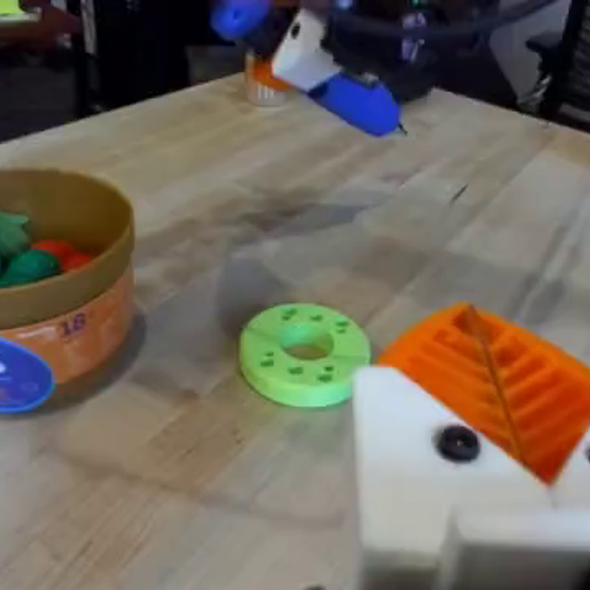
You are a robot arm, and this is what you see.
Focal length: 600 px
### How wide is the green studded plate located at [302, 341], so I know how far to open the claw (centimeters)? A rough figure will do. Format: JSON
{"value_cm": 9}

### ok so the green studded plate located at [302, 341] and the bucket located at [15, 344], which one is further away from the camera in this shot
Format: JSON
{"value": "green studded plate"}

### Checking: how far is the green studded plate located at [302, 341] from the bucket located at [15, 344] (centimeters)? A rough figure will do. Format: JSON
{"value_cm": 18}

